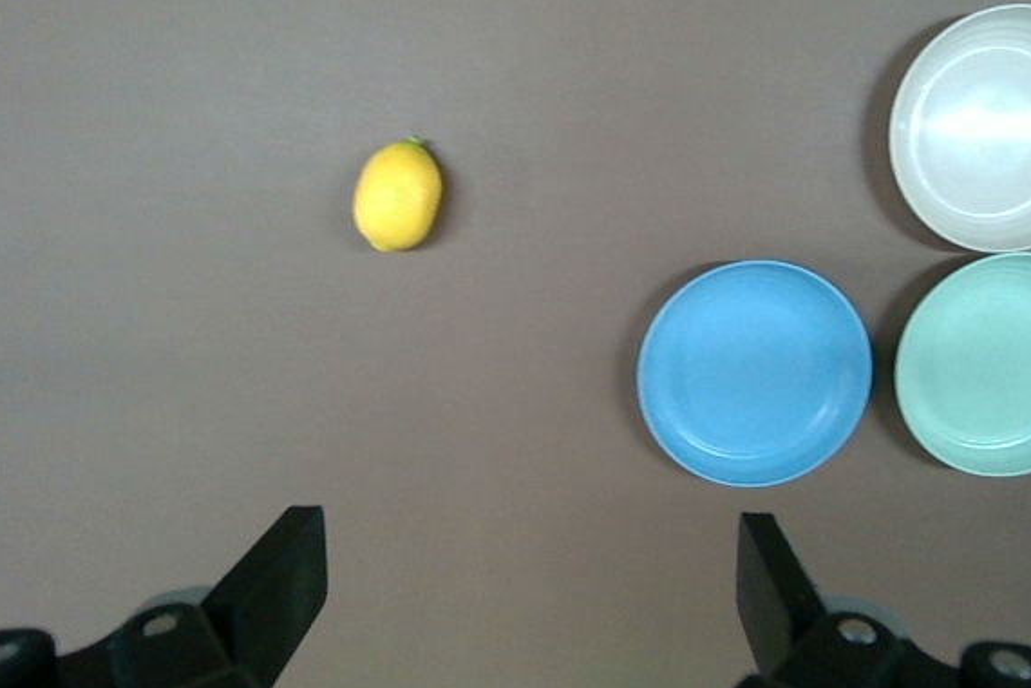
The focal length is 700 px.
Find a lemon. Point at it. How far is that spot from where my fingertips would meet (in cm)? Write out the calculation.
Where the fingertips would meet: at (533, 546), depth ≈ 16.4 cm
Lemon: at (397, 196), depth ≈ 53.0 cm
Forward = object depth − fingertip depth = 53.0 − 16.4 = 36.6 cm
Right of the fingertips ≈ -12.6 cm
Down from the fingertips ≈ -12.6 cm
Total distance = √(forward² + right² + down²) = √(36.6² + (-12.6)² + (-12.6)²) = 40.7 cm
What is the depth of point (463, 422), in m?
0.616
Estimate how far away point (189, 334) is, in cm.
60.0
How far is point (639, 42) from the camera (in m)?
0.572
